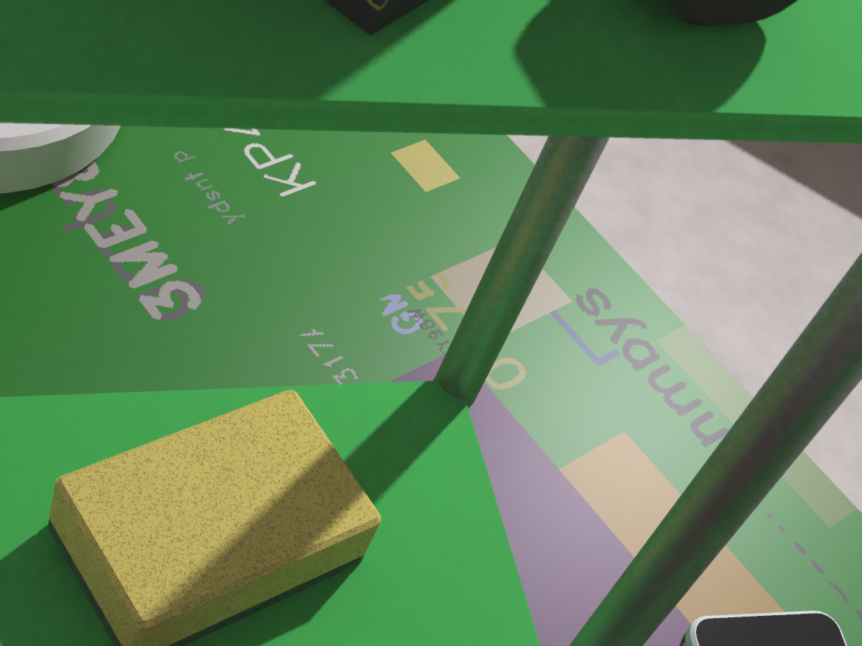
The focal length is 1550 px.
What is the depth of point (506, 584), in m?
0.627
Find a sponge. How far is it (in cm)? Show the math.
Position in the image: (211, 523)
Edges: (78, 581), (341, 459)
Size in the image = √((341 − 78)² + (581 − 459)²) = 290 px
Real size ≈ 10.8 cm
Depth = focal length × real size / size in the image = 1550 × 10.8 / 290 = 57.7 cm
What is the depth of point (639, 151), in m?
2.094
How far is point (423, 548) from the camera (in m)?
0.626
